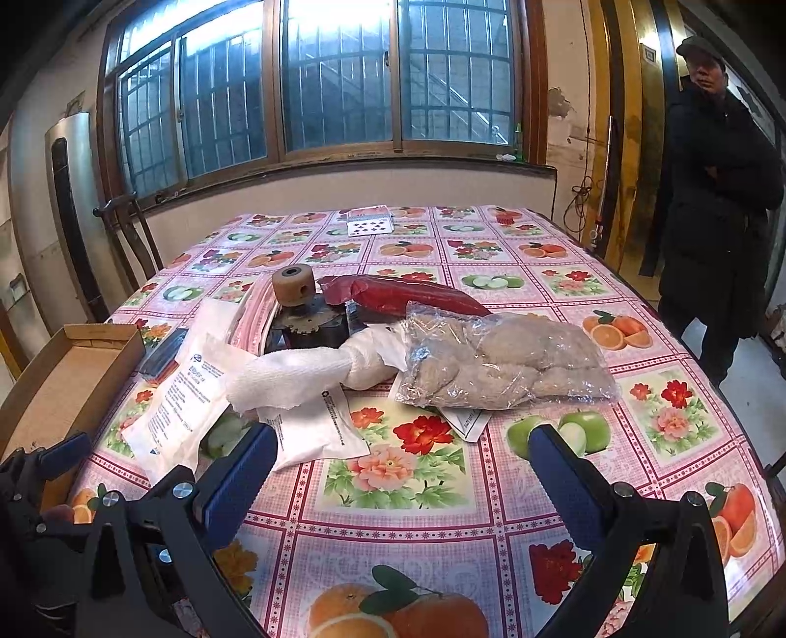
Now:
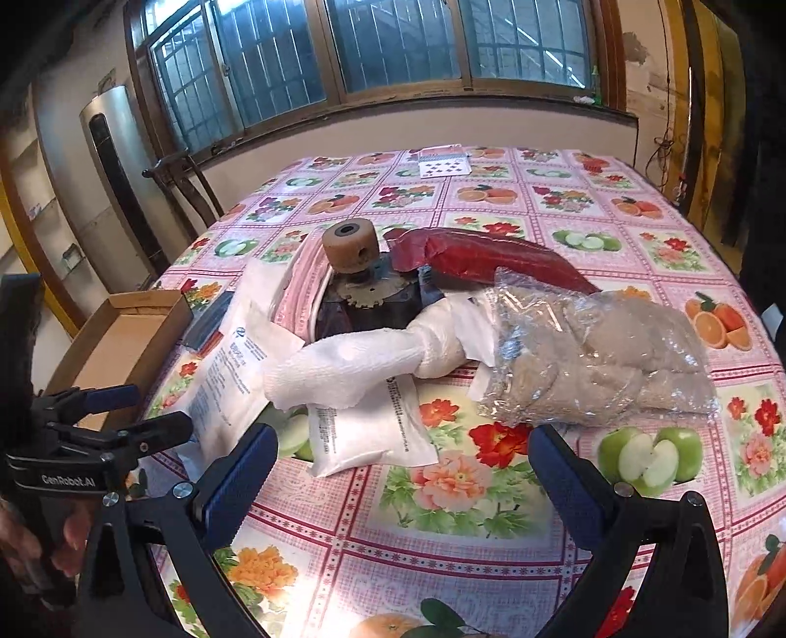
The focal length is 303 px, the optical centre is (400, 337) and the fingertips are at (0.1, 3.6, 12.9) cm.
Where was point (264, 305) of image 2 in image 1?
[219, 335]
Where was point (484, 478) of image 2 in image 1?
[410, 463]
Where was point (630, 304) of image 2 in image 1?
[523, 321]
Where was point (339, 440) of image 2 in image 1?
[285, 441]
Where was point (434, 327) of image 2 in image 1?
[359, 347]
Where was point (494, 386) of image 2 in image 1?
[407, 379]
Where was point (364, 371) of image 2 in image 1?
[306, 373]
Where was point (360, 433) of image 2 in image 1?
[302, 434]
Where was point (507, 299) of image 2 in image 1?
[416, 323]
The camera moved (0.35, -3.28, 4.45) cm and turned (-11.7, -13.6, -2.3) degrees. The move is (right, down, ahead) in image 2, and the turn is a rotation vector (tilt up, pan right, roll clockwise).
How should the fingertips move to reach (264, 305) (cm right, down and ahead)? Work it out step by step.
Same point in image 1: (219, 335)
Lens distortion: too large to triangulate
Depth by eye ≈ 20.9 cm
Right of the camera ≈ -10.2 cm
Down from the camera ≈ -2.4 cm
From the fingertips = (right, down, depth) - fingertips = (-10.2, -2.4, 20.9) - (0.1, 3.6, 12.9) = (-10.3, -6.0, 8.0) cm
Would closing now pinch that exact spot? no
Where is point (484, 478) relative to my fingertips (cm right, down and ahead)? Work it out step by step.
Same point in image 1: (410, 463)
Lens distortion: too large to triangulate
Depth by eye ≈ 14.8 cm
Right of the camera ≈ 4.6 cm
Down from the camera ≈ 7.7 cm
From the fingertips = (right, down, depth) - fingertips = (4.6, 7.7, 14.8) - (0.1, 3.6, 12.9) = (4.5, 4.1, 1.9) cm
Would closing now pinch that exact spot? no
